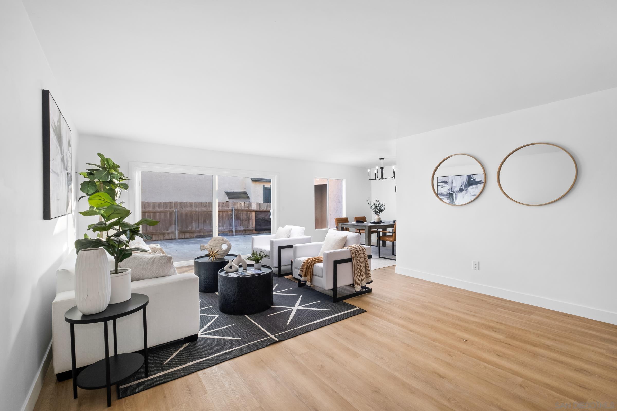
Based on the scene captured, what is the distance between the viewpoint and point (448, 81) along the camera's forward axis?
8.91 feet

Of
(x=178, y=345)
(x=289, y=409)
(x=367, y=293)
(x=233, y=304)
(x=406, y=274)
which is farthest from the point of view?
(x=406, y=274)

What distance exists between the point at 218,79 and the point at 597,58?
3229 millimetres

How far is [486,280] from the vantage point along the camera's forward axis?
3926mm

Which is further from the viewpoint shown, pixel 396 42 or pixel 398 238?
pixel 398 238

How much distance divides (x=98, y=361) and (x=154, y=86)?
2.43m

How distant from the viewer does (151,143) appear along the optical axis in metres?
5.32

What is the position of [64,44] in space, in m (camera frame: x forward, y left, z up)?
(2.09, 1.79, 1.18)

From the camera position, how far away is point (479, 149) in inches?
156

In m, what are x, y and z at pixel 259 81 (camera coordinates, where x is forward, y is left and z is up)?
(2.70, 0.46, 1.18)

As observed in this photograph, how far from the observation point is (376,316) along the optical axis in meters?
3.21

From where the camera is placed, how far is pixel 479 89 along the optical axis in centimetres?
293

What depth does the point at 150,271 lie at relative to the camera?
8.09 feet

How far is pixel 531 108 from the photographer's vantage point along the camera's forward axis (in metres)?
3.47

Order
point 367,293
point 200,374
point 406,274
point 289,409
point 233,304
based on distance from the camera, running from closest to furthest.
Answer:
point 289,409 < point 200,374 < point 233,304 < point 367,293 < point 406,274

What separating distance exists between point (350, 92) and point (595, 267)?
325cm

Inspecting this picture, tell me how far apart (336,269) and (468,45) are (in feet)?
8.71

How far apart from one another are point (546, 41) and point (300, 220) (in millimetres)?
5850

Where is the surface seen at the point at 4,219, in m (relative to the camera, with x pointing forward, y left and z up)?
(1.43, 1.53, -0.07)

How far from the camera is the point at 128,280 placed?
2.00 meters

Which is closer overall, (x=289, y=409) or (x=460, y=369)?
(x=289, y=409)

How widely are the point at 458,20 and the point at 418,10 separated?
0.32 meters

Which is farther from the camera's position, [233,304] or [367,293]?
[367,293]
